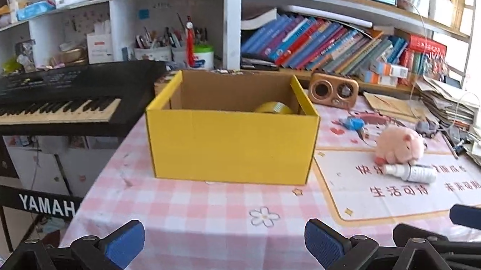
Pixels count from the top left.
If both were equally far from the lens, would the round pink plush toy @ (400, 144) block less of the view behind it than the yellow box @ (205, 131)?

yes

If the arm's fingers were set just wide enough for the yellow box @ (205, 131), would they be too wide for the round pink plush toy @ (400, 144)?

yes

